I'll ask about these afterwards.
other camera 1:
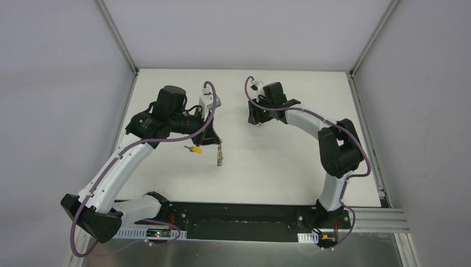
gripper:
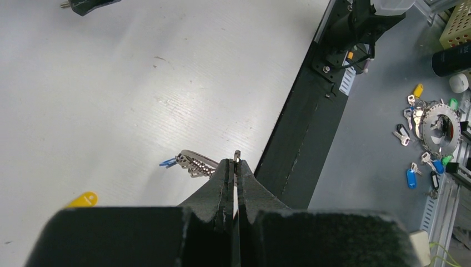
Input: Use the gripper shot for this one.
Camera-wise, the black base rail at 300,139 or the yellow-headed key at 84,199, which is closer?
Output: the yellow-headed key
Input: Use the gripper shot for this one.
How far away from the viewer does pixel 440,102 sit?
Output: 63.7cm
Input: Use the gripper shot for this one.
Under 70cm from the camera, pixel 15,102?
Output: yes
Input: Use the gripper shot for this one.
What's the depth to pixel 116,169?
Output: 35.5cm
